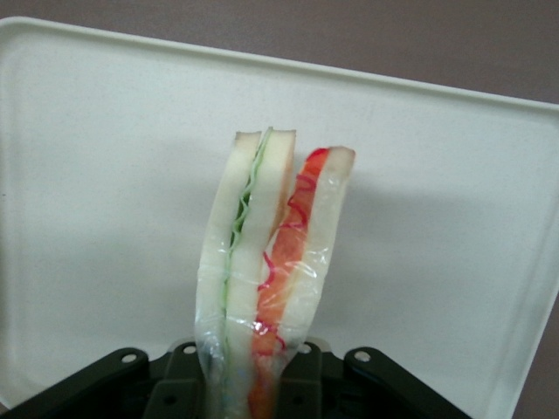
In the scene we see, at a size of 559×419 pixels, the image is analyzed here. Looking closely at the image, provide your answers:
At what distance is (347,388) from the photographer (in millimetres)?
106

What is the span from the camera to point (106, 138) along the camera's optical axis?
0.690ft

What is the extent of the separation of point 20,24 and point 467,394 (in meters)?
0.39

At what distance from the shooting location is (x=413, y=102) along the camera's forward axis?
0.688ft

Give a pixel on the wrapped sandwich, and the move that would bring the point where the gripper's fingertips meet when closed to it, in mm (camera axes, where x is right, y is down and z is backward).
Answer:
[270,271], offset (8, -34, 53)

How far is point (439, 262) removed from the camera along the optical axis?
234 mm

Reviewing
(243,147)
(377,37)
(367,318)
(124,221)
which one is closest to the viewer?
(243,147)

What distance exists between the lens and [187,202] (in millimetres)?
220

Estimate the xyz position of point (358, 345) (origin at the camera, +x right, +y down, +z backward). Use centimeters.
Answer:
(5.6, 9.6, -24.8)

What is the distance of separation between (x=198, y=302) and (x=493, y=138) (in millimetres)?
209

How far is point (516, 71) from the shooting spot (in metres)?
0.21

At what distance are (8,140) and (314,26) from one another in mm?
200

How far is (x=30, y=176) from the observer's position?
215 millimetres

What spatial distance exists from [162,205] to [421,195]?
0.559 feet

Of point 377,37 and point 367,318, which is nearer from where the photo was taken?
point 377,37

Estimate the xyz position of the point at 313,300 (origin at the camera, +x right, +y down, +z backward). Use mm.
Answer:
(10, 28, -108)

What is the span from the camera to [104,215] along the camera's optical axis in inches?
8.71

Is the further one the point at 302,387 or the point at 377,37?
the point at 377,37
